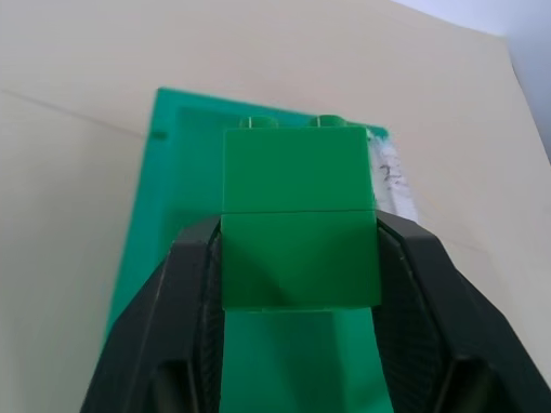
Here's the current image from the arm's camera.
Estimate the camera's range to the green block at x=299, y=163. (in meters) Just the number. 0.087
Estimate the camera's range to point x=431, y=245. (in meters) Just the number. 0.074
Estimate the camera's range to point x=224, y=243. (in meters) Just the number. 0.085
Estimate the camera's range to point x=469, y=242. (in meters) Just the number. 0.290
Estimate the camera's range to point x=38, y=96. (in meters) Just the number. 0.243
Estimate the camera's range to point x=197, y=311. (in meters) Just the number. 0.062
